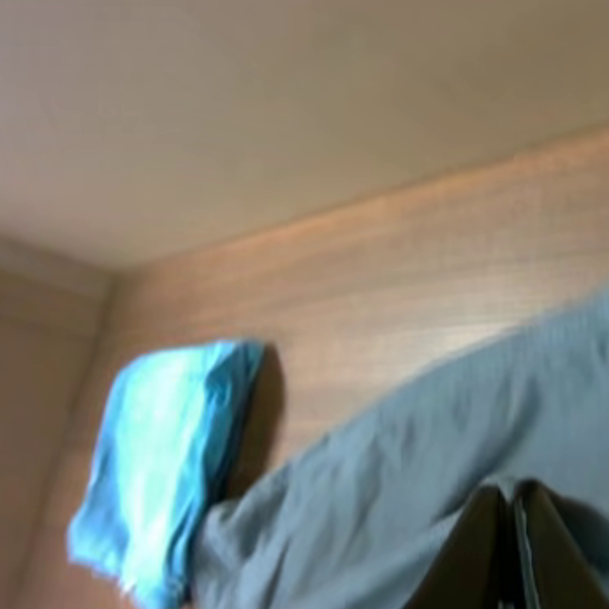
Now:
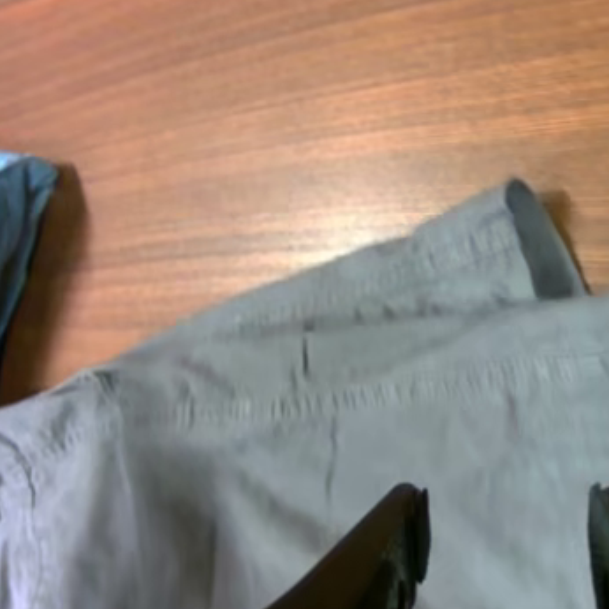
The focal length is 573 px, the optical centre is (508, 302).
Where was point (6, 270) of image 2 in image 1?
[228, 423]
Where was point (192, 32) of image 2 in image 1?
[365, 254]
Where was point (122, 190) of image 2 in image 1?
[310, 368]
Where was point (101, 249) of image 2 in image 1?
[292, 411]
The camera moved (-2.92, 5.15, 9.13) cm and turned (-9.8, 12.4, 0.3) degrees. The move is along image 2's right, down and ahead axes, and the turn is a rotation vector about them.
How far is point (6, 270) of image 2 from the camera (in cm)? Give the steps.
Same point in image 1: (228, 423)
Lens distortion: too large to triangulate
Depth by eye ≈ 39.4 cm
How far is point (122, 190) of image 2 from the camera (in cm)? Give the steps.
Same point in image 1: (310, 368)
Lens distortion: small
Without the rotation = (310, 368) rotated by (9.8, -12.4, -0.3) degrees = (159, 273)
Disparity in y = 273 - 190 = 83 px
Pixels from centre = 273 - 302 = -29 px
Depth = (focal length × move down - pixels from centre × move ahead) / disparity = (573 × 5.15 - (-29) × 9.13) / 83 = (2950.95 - (-264.77)) / 83 = 3215.72 / 83 = 38.7 cm
